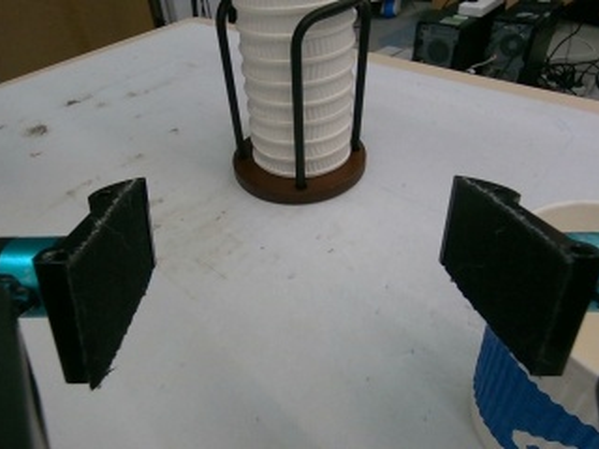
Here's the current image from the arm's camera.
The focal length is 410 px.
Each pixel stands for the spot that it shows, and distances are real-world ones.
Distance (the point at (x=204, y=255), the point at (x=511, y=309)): 20.6 cm
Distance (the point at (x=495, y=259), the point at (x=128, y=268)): 8.2 cm
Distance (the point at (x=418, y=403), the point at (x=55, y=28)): 202.8 cm
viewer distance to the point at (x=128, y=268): 9.1 cm
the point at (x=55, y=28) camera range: 163.4 cm
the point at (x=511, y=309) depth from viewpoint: 8.8 cm
